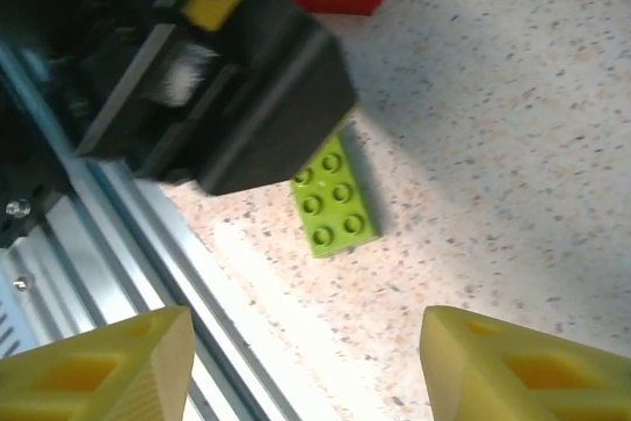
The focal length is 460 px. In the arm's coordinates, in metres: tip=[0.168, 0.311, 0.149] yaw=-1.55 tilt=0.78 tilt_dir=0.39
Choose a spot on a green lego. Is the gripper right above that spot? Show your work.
Green lego: at (335, 218)
Going straight down, the gripper lands at: (402, 299)
Gap right in the picture ≈ -0.026 m
Gap up in the picture ≈ 0.038 m
Picture right, in the arm's axes = (cos(yaw), sin(yaw)) = (cos(-1.55), sin(-1.55)) = (0.021, -1.000)
Picture up, in the arm's axes = (-sin(yaw), cos(yaw)) = (1.000, 0.021)
Move = gap right × picture right + gap up × picture up = -0.026 × (0.021, -1.000) + 0.038 × (1.000, 0.021) = (0.037, 0.027) m
Goal = tip + move = (0.168, 0.311) + (0.037, 0.027) = (0.205, 0.338) m
Distance to move = √(0.037² + 0.027²) = 0.046 m
Lined up (within 0.02 m)? 0.046 ≥ 0.02, so no
